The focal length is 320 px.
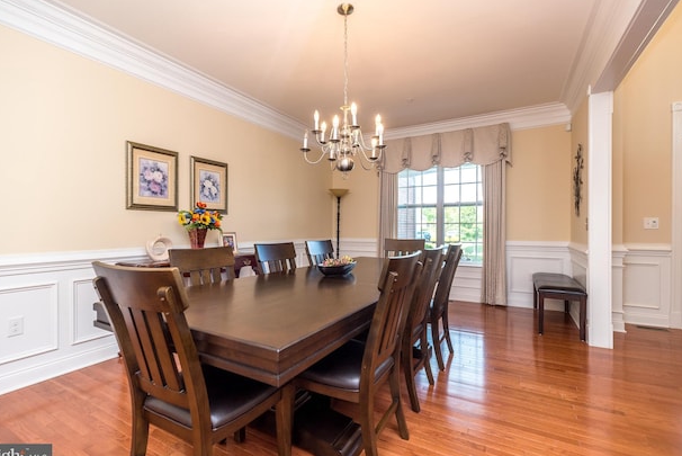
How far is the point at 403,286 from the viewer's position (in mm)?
1438

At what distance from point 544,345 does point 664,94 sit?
3.04m

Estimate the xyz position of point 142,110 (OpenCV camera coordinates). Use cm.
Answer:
(-183, -108, 293)

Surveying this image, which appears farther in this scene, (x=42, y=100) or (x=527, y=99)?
(x=527, y=99)

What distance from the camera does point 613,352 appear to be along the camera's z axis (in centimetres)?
286

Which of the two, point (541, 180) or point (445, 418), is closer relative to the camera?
point (445, 418)

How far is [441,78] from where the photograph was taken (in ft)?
11.3

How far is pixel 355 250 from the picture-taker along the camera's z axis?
5732 mm

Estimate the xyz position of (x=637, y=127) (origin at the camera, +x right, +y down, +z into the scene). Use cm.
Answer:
(330, -112, 367)

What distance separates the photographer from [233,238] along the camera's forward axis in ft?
12.4

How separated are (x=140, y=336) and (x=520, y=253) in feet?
15.3

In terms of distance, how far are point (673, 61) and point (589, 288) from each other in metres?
2.66

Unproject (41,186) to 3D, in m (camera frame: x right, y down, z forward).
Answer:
(-2.20, -0.30, 2.31)

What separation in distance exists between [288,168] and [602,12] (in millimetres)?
3666

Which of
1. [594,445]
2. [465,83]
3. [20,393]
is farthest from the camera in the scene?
[465,83]

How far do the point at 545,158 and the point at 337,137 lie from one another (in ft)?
11.3

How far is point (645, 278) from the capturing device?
362 cm

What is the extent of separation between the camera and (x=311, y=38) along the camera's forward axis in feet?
8.89

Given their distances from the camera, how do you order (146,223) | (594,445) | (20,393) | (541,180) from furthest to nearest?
(541,180)
(146,223)
(20,393)
(594,445)

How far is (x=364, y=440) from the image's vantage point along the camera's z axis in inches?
54.6

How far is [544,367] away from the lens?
8.38 feet

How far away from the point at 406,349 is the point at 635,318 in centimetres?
334
